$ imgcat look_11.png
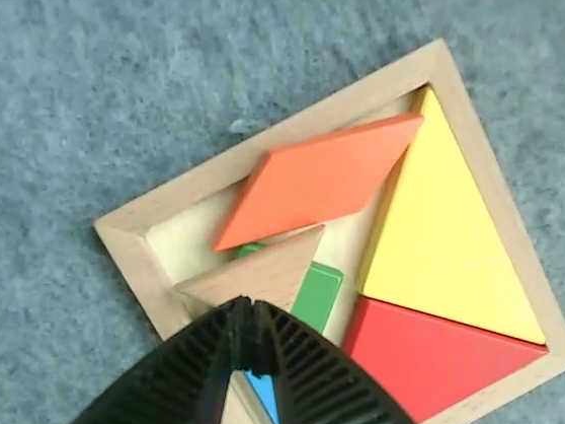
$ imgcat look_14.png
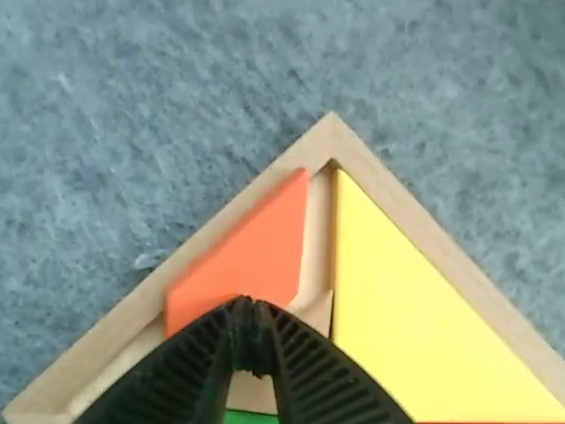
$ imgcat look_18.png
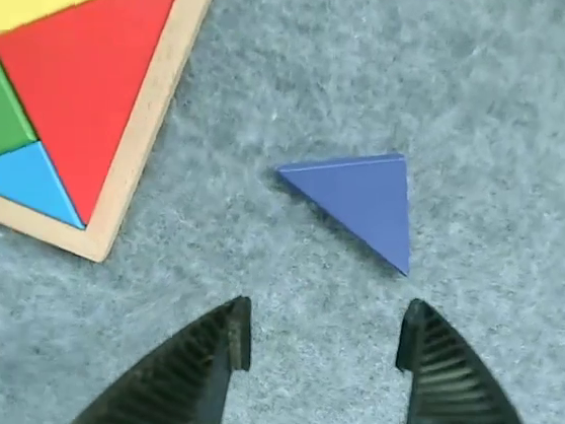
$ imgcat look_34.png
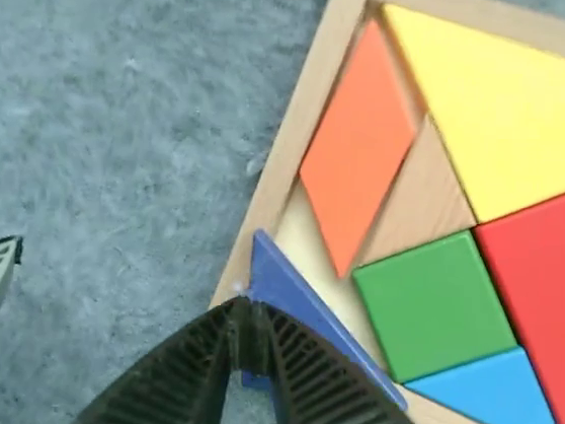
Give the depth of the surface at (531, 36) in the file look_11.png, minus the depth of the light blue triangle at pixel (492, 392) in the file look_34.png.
1.2 inches.

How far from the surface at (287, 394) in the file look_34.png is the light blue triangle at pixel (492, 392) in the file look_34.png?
About 2.7 inches.

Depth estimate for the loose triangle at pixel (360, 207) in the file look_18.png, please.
About 6.8 inches.

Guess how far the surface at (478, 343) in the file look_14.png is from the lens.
About 5.0 inches.

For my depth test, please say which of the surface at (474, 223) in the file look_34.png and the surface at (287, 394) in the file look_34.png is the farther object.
The surface at (474, 223) in the file look_34.png.

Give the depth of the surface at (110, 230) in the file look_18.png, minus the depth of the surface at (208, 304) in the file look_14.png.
1.8 inches.

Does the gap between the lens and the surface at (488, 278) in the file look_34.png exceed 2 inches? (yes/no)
Yes.

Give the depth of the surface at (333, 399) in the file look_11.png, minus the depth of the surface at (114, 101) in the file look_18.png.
-2.8 inches.

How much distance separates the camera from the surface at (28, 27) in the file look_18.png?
About 6.0 inches.

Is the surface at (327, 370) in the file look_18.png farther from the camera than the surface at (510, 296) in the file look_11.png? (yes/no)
Yes.

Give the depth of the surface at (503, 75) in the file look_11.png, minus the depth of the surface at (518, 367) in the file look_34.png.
1.2 inches.

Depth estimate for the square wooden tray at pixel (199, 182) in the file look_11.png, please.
About 5.4 inches.

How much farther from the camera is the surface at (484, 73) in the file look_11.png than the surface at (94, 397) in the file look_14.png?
1.1 inches.

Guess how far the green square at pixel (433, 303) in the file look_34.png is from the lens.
About 5.0 inches.

